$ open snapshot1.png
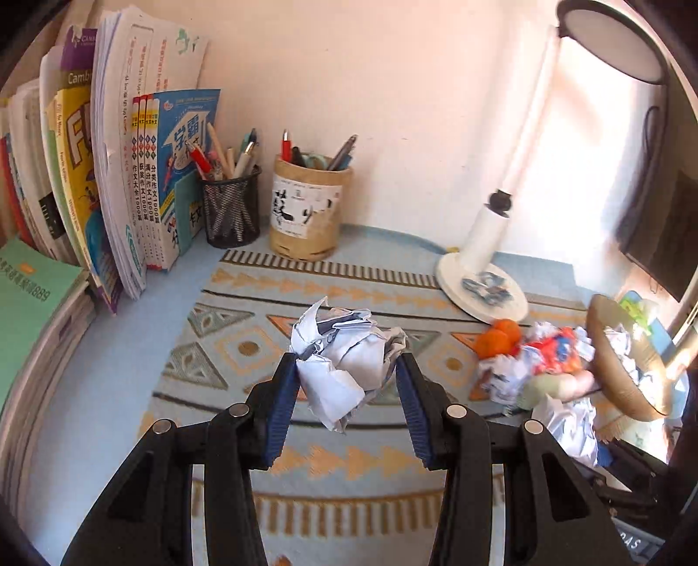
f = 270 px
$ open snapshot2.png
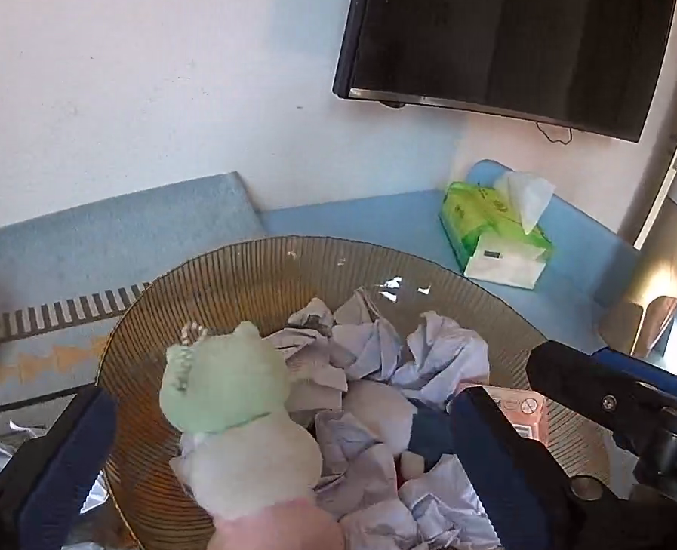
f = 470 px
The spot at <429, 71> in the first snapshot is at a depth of 0.260 metres.
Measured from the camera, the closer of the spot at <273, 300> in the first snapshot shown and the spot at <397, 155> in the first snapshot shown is the spot at <273, 300> in the first snapshot shown.
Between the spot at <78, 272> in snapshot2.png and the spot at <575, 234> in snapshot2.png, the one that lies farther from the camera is the spot at <575, 234> in snapshot2.png.
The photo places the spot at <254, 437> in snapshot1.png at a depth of 0.067 metres.
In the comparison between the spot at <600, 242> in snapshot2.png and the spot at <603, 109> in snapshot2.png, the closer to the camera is the spot at <600, 242> in snapshot2.png.
